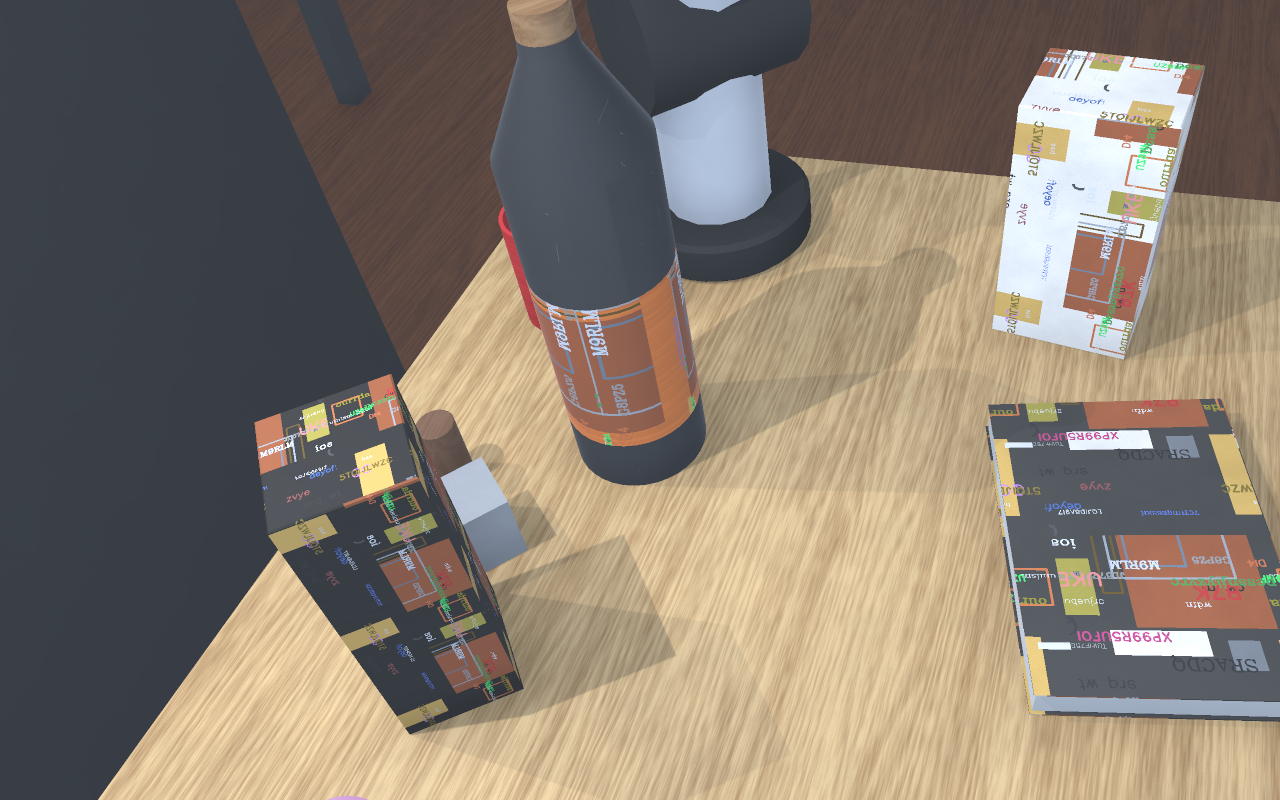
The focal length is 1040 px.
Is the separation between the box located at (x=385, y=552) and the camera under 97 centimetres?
yes
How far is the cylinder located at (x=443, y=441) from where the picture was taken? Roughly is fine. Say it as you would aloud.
sixty-six centimetres
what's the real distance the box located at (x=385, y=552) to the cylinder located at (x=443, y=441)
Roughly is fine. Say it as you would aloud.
nineteen centimetres
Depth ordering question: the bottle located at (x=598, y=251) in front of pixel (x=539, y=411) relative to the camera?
yes
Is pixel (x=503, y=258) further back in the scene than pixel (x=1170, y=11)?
no
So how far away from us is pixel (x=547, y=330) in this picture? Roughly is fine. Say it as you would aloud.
sixty centimetres
